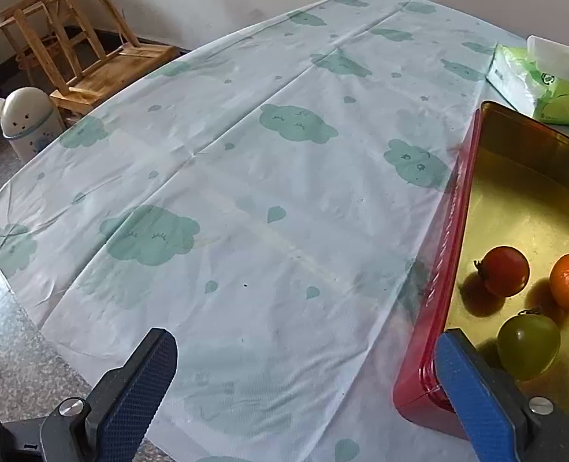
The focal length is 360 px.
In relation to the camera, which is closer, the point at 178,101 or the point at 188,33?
the point at 178,101

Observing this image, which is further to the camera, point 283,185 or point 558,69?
point 558,69

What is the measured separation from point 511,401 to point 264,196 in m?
0.19

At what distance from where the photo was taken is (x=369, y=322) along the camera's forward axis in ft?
0.60

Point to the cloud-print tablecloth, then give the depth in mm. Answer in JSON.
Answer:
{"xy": [250, 201], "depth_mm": 234}

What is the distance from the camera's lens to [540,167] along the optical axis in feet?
0.81

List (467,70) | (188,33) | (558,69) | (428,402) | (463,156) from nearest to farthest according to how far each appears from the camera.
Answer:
(428,402) < (463,156) < (558,69) < (467,70) < (188,33)

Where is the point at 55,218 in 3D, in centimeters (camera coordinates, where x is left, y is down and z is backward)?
(17.2, -1.0, -22.6)

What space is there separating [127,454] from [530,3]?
0.97 meters

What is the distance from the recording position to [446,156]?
26.6cm

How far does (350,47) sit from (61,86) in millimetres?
965

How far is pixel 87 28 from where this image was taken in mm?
944

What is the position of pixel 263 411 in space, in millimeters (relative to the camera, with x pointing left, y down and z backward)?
(11, 87, -156)

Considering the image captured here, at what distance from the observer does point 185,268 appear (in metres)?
0.20

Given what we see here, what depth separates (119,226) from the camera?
221mm

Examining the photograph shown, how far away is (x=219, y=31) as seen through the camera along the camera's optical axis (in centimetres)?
123.6

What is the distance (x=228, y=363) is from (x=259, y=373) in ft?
0.05

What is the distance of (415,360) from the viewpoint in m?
0.14
